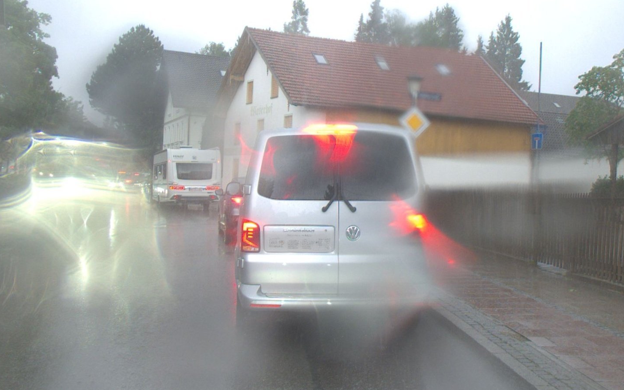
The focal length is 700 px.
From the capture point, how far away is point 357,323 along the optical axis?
6262 mm

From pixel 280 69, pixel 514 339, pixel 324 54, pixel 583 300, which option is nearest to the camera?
pixel 514 339

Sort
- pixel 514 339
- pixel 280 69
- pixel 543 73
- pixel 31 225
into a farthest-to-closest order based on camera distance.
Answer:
pixel 280 69, pixel 543 73, pixel 31 225, pixel 514 339

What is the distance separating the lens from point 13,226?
18902 mm

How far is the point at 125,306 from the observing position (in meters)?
8.20

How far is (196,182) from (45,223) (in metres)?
9.86

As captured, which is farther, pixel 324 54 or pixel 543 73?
pixel 324 54

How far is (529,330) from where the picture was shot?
21.4 feet

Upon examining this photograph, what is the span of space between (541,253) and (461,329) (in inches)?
224

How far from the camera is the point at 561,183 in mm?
41290

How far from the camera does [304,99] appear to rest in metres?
34.5

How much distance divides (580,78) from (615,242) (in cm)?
2339

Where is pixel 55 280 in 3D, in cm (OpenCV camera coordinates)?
(-381, 121, 1059)

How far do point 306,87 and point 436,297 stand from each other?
30.1m

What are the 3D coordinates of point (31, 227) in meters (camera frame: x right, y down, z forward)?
(-7.34, 0.82, 18.65)

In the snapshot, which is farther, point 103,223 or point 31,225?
point 103,223

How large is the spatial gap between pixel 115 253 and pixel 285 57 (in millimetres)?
25584

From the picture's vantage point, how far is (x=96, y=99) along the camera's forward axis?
253 feet

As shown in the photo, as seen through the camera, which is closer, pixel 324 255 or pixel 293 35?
pixel 324 255

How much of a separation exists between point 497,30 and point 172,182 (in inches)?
640

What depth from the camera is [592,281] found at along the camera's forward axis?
9719 mm

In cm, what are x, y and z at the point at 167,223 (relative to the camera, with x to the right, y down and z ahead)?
(-599, 111, 2944)

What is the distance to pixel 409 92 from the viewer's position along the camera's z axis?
38.0 meters
